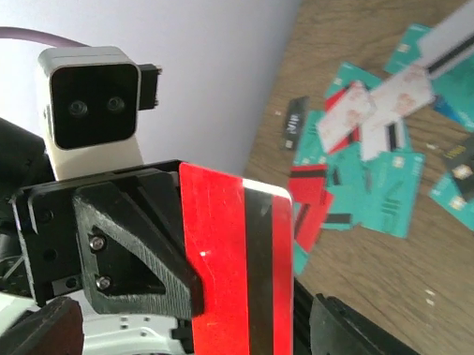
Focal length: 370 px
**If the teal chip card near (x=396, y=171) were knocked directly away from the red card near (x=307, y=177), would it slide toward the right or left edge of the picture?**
Right.

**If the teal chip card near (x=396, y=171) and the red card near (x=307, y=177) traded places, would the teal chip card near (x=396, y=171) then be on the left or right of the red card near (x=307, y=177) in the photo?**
Left.

